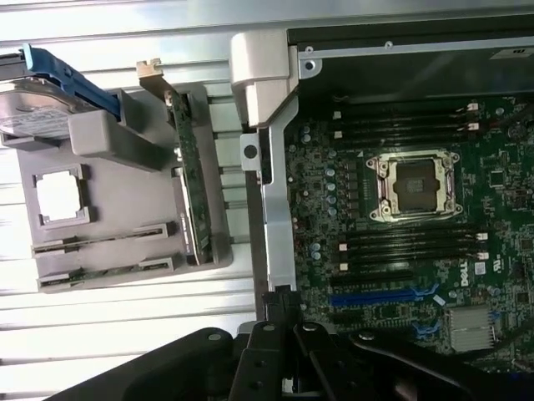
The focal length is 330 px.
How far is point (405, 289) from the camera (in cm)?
35.9
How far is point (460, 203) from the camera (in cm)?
35.9
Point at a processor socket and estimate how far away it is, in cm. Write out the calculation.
Position in the image: (414, 180)
Edge pixels: (377, 188), (454, 183)
Size in the image = √((454 − 377)² + (188 − 183)²) = 77 px
True size ≈ 8.5 cm
Depth = focal length × true size / size in the image = 330 × 8.5 / 77 = 36.4 cm
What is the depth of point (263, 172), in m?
0.221
